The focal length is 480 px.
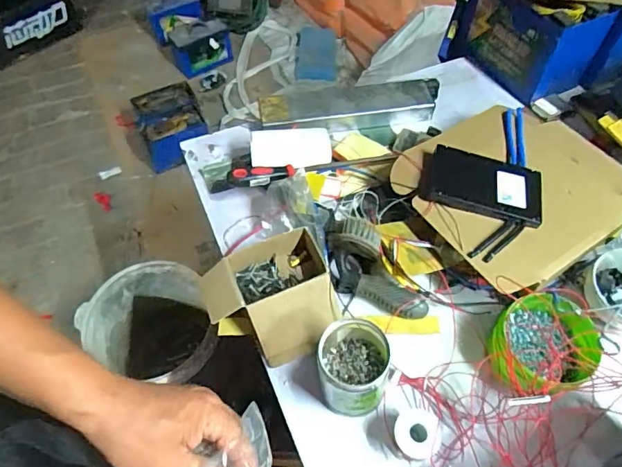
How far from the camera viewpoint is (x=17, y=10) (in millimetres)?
2088

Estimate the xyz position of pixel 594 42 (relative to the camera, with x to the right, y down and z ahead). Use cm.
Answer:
(50.6, -34.1, 85.1)

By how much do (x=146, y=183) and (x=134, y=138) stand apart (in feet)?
0.682

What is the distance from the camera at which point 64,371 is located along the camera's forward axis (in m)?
0.348

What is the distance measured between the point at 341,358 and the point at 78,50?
216.3cm

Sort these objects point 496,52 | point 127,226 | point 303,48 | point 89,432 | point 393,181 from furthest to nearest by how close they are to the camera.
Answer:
1. point 303,48
2. point 127,226
3. point 496,52
4. point 393,181
5. point 89,432

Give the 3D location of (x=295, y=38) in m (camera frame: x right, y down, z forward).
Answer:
(-0.068, -0.851, 2.081)

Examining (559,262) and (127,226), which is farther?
(127,226)

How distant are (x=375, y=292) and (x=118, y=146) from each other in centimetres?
150.1

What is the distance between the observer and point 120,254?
5.191 ft

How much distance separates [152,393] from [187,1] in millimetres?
2003

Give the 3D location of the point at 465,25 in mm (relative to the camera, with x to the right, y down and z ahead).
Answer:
(308, -413, 949)

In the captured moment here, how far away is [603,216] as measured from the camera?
2.238 feet

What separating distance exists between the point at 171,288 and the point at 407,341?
77.7 cm

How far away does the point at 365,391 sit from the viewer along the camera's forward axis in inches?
20.79

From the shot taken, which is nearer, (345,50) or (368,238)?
(368,238)

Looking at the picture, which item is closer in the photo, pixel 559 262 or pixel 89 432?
pixel 89 432

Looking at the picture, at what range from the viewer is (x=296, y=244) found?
71.7 cm

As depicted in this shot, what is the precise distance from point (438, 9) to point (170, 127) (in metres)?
1.059

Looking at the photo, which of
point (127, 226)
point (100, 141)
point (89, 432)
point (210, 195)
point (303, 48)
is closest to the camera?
point (89, 432)

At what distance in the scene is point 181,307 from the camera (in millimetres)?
1341

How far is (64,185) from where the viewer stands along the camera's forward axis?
178.2 centimetres

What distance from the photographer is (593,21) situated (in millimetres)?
805
